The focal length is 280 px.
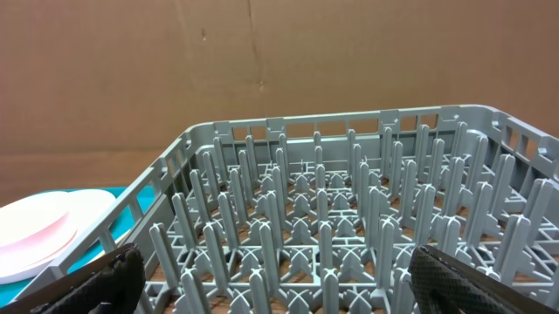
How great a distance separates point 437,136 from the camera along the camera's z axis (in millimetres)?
444

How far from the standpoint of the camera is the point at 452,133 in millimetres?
442

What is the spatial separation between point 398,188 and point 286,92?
288 mm

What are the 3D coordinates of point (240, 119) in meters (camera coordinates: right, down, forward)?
(-0.079, -0.080, 0.615)

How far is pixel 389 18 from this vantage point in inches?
19.65

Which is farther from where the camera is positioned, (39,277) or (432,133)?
(432,133)

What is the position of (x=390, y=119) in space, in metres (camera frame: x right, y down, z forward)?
(0.179, -0.058, 0.444)

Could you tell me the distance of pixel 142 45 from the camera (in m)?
0.579

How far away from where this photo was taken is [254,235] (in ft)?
1.120

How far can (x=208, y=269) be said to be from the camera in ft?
0.994

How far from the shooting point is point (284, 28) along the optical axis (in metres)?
0.528

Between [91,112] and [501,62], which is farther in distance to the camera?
[91,112]

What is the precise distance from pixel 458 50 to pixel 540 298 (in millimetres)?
421

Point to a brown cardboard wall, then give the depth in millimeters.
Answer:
[261,60], 558 millimeters

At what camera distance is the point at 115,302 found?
0.080 meters

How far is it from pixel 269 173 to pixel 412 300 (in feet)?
0.956

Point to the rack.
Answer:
(332, 228)

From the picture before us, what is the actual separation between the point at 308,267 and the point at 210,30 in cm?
47.0

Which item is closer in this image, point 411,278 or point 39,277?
point 411,278
